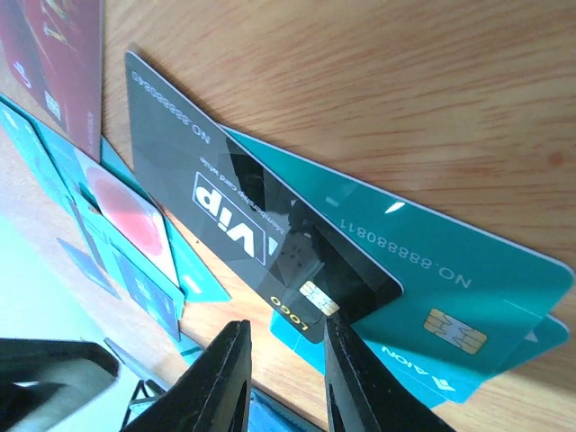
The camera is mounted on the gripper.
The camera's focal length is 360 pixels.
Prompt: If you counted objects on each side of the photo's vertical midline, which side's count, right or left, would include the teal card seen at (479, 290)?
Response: Right

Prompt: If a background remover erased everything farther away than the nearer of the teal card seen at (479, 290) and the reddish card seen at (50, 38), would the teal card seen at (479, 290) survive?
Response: Yes

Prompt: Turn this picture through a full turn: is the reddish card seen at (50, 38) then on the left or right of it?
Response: Left

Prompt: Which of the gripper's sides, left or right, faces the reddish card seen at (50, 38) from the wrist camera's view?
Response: Left

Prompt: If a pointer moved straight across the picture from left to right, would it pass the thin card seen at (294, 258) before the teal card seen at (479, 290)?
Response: Yes

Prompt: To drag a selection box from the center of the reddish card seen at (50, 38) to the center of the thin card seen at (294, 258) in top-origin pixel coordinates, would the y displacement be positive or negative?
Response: Positive

